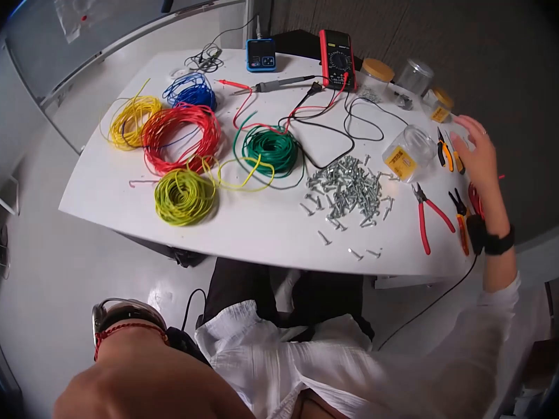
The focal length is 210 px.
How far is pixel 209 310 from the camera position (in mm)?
448

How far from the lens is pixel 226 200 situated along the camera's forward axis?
337 millimetres

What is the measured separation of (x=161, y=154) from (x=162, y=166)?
0.060 metres

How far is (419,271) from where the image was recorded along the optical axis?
324 millimetres

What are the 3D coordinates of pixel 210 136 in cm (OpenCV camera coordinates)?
(-12.0, -12.7, 34.2)

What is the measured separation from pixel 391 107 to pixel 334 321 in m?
0.571

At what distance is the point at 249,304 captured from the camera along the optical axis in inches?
18.05

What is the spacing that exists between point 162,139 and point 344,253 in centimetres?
39.6

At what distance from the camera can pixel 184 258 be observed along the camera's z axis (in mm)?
857

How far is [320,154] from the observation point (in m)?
0.385

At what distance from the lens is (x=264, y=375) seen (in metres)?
0.183

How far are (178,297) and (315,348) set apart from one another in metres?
0.871

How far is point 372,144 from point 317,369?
42.2 cm

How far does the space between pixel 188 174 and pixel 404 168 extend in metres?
0.399

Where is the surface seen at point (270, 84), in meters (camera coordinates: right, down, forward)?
(-0.020, -0.282, 0.426)

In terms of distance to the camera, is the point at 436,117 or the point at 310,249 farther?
the point at 436,117

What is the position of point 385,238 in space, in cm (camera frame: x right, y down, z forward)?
(18.6, 5.1, 34.3)

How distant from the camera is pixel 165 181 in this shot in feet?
0.964

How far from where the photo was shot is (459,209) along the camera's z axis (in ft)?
1.246
